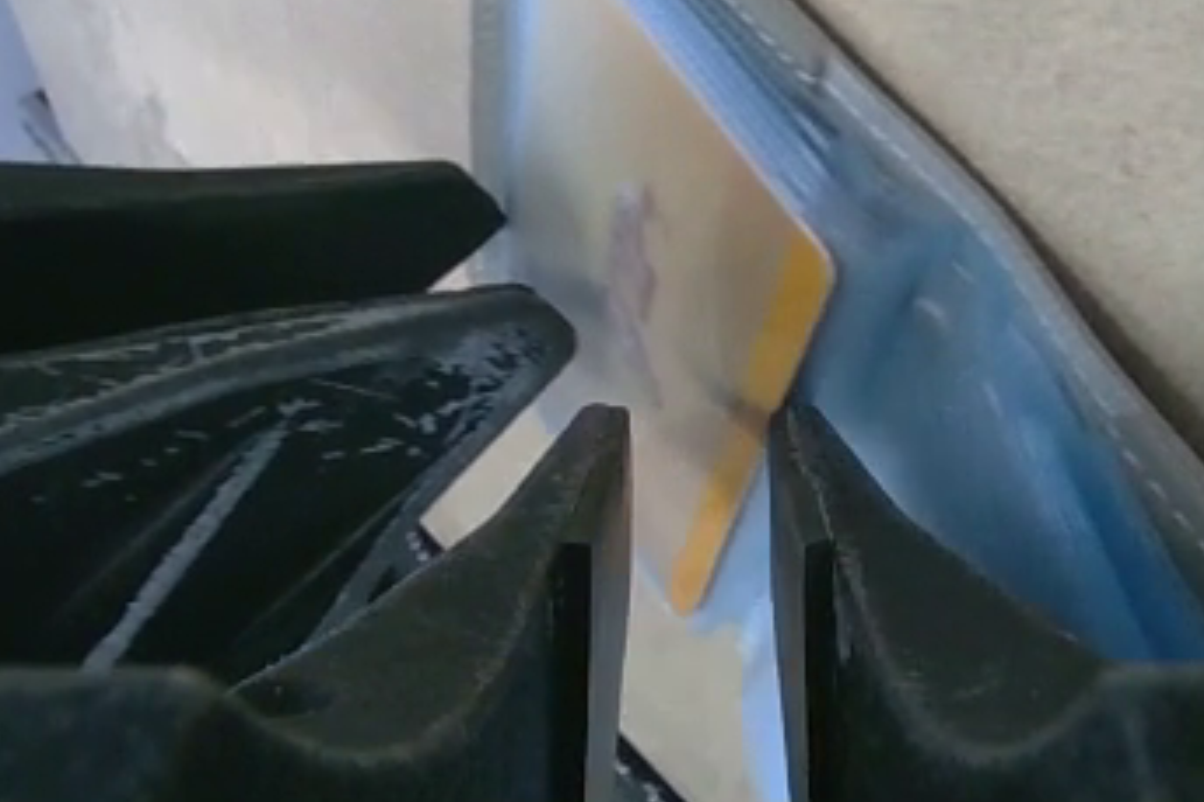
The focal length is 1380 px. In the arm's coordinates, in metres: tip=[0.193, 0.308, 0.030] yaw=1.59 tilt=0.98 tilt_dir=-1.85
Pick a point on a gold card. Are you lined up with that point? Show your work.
Gold card: at (652, 232)
Going straight down, the gripper lands at: (743, 409)
Gap right in the image ≈ -0.016 m
Gap up in the image ≈ 0.014 m
Image right, in the arm's axes = (cos(yaw), sin(yaw)) = (cos(1.59), sin(1.59)) = (-0.019, 1.000)
Image up, in the arm's axes = (-sin(yaw), cos(yaw)) = (-1.000, -0.019)
Move = gap right × image right + gap up × image up = -0.016 × (-0.019, 1.000) + 0.014 × (-1.000, -0.019) = (-0.014, -0.016) m
Goal = tip + move = (0.193, 0.308) + (-0.014, -0.016) = (0.179, 0.292) m
Length of the move = √((-0.014)² + (-0.016)²) = 0.021 m
Lined up (within 0.02 m)? 0.021 ≥ 0.02, so no
